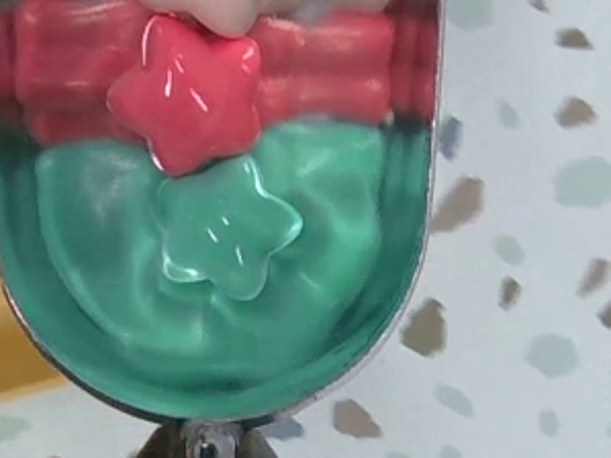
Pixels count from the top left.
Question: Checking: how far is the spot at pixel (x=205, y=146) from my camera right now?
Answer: 4.5 inches.

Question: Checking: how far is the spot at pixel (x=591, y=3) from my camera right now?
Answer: 9.4 inches.

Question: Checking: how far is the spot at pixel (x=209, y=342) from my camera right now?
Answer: 4.7 inches.

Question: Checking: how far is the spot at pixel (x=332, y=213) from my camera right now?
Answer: 4.8 inches.

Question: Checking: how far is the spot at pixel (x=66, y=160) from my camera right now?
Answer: 4.6 inches.

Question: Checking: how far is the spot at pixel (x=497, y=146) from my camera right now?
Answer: 9.7 inches.

